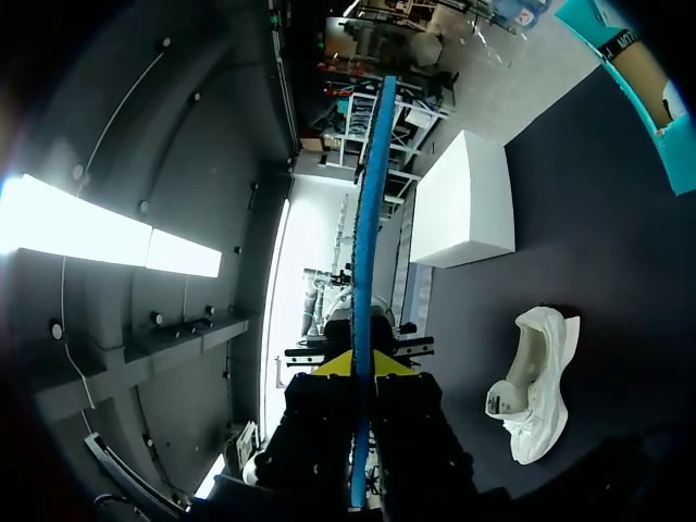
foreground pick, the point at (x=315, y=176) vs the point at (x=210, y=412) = point at (x=210, y=412)
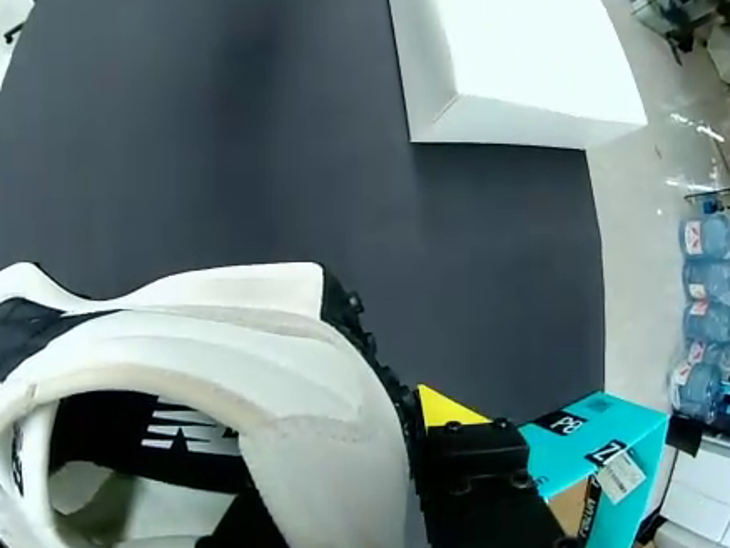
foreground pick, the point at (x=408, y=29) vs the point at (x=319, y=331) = point at (x=319, y=331)
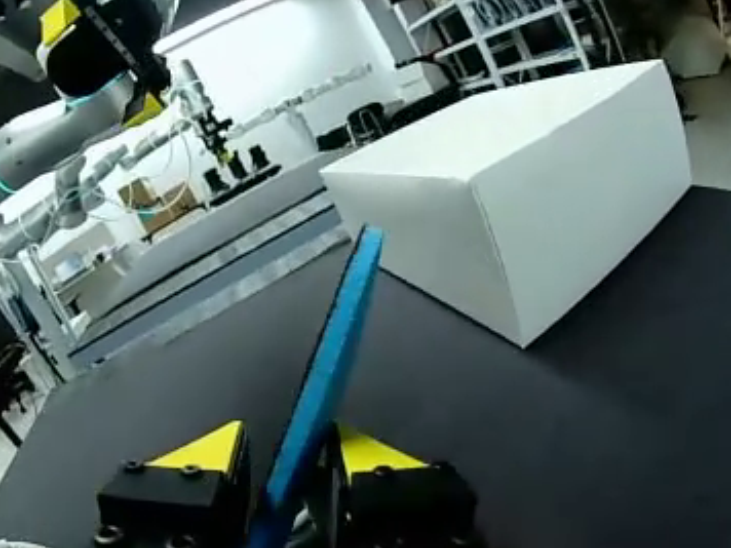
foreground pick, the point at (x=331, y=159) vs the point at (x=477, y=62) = point at (x=331, y=159)
